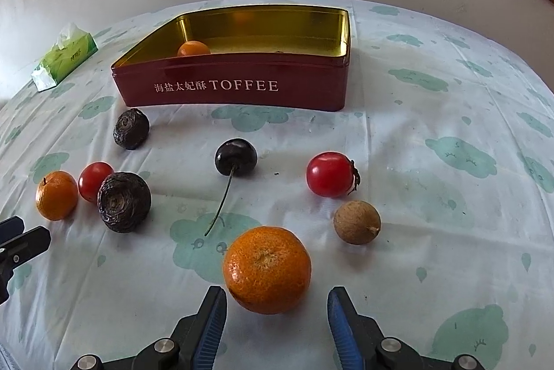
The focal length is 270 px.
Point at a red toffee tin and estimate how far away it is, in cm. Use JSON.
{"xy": [234, 90], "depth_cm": 21.3}
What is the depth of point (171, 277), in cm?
14.6
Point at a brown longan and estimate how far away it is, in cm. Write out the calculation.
Pixel: (356, 221)
Opposite edges: (340, 206), (373, 239)
Apparent size = √((373 − 340)² + (239 − 206)²) = 47 px
Actual size ≈ 2.5 cm
Depth = focal length × actual size / apparent size = 270 × 2.5 / 47 = 14.4 cm
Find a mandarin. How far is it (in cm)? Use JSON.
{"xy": [56, 195], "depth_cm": 15.5}
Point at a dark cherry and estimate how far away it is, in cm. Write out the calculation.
Pixel: (235, 157)
Opposite edges: (214, 157), (257, 157)
Apparent size = 257 − 214 = 43 px
Actual size ≈ 2.8 cm
Depth = focal length × actual size / apparent size = 270 × 2.8 / 43 = 17.6 cm
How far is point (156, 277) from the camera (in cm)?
14.6
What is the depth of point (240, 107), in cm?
22.3
